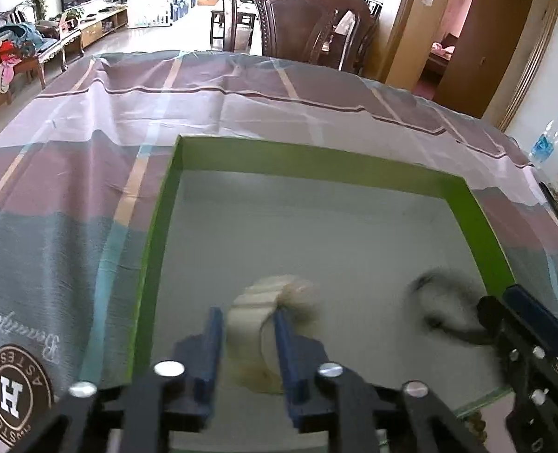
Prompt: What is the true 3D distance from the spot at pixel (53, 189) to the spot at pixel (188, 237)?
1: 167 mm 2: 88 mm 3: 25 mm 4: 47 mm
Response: 1

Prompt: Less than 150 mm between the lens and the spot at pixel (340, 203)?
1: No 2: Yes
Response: 1

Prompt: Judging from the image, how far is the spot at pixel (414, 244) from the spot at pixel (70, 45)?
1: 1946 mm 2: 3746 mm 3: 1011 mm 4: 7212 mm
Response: 2

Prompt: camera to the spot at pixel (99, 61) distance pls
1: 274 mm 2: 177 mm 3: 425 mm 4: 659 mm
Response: 3

